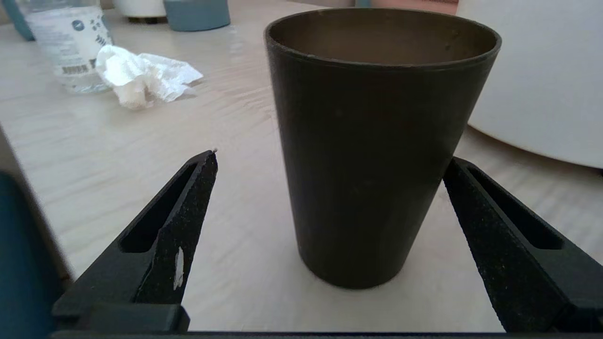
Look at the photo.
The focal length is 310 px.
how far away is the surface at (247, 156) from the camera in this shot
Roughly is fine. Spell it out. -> two hundred seventy-six millimetres
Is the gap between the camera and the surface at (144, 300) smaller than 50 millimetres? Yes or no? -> no
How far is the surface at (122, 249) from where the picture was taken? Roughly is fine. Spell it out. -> eighty-three millimetres
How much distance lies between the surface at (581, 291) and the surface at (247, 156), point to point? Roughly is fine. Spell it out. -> two hundred thirty-nine millimetres
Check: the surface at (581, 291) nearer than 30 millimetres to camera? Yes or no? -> no
